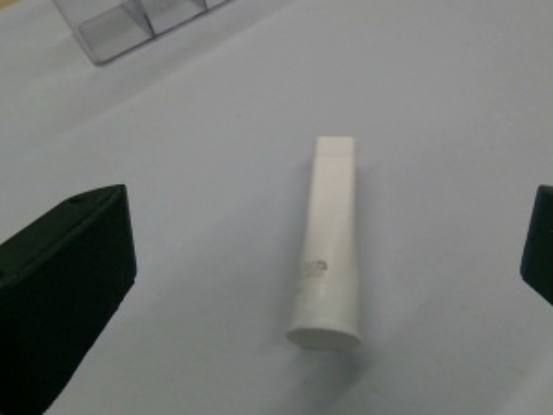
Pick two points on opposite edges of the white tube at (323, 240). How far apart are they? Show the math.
Physical span ≈ 9.1 cm
Endpoints: (323, 137), (323, 347)
Span in the image = 347 - 137 = 210 px
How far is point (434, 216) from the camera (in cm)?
18.1
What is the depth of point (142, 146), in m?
0.222
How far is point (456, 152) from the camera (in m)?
0.199
